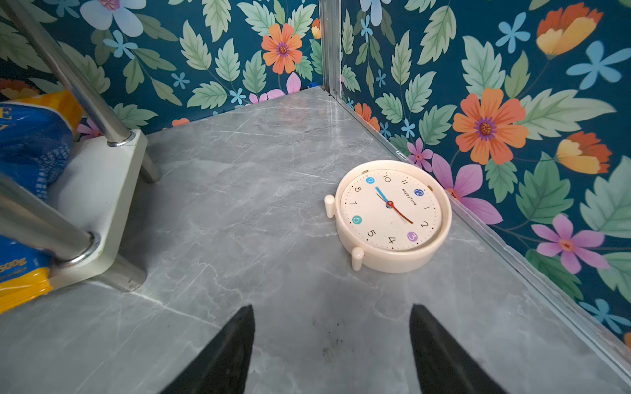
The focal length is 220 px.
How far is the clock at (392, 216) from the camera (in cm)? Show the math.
Real size ≈ 12.7 cm
Opposite edges: (366, 162), (417, 267)
Apparent size = √((417 − 366)² + (267 − 162)²) = 117 px
Distance from the camera = focal length × real size ÷ apparent size = 220 × 12.7 ÷ 117 = 23.9 cm
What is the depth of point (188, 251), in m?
0.25
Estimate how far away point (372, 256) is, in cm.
20.9
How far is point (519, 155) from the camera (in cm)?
24.9
